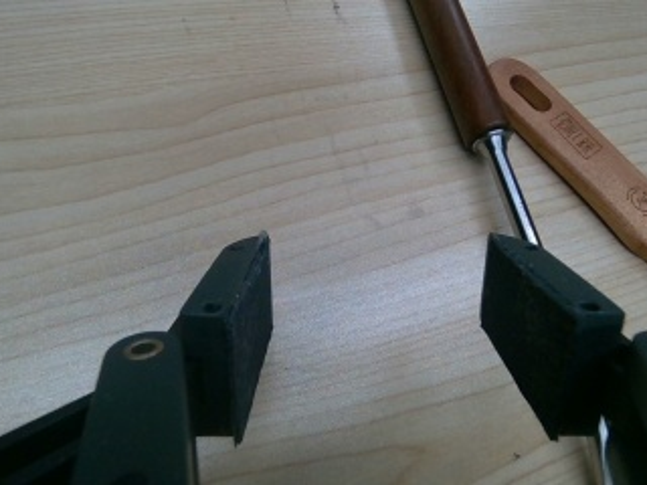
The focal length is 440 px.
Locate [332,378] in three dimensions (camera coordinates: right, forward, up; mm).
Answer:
(3, 128, -40)

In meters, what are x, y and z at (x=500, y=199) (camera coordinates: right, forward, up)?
(0.065, 0.159, 0.016)

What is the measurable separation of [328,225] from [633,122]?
5.70 inches

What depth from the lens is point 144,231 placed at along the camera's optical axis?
5.48 inches

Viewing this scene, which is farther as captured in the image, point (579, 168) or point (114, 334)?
point (579, 168)

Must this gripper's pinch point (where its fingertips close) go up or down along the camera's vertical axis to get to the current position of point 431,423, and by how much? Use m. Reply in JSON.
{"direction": "down", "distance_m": 0.045}

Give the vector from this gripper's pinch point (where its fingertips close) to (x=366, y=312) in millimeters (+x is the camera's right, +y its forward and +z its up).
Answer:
(2, 23, -14)

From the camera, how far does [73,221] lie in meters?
0.138

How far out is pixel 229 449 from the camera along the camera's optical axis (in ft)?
0.385

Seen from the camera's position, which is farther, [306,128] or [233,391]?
[306,128]

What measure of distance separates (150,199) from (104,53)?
0.219 ft

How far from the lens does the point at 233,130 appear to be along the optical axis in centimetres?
15.8

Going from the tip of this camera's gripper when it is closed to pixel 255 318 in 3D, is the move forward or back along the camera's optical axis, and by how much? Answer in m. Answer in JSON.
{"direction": "back", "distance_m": 0.026}

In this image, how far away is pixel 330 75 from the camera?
0.571ft

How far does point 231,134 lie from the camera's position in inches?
6.21

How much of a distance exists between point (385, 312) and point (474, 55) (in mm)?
105

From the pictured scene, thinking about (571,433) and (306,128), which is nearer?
(571,433)

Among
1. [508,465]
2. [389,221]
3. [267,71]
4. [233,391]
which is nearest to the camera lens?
[233,391]

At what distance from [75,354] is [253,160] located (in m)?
0.081

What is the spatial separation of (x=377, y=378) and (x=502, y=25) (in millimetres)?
171

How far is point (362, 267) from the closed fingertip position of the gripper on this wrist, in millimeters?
29

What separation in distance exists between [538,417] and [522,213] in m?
0.081

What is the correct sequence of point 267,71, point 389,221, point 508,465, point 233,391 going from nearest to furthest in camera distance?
point 233,391
point 508,465
point 389,221
point 267,71

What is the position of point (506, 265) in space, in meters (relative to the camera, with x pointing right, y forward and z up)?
(0.037, 0.087, -0.005)

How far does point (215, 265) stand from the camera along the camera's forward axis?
86mm

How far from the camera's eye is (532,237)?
0.133 metres

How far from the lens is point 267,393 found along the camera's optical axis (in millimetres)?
124
